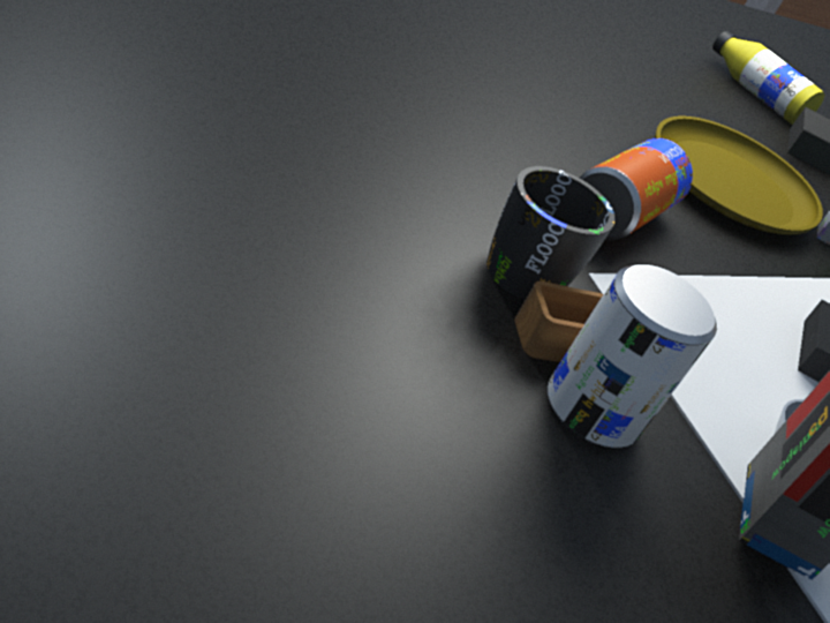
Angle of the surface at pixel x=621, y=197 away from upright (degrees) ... 0
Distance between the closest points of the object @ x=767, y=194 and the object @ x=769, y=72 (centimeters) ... 14.4
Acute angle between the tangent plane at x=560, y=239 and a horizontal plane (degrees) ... 88
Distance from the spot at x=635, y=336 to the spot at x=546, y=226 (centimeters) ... 13.8
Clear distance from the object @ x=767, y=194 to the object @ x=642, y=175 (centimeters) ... 4.7
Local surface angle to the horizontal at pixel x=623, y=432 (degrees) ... 90
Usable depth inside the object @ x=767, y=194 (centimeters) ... 1.6
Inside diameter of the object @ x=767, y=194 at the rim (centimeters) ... 18.5
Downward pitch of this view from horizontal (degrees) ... 37
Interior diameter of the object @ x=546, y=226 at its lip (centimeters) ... 7.2
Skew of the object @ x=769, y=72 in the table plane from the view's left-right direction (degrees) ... 53
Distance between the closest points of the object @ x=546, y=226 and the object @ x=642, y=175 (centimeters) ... 5.0
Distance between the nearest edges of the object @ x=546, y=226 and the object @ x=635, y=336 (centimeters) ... 6.6
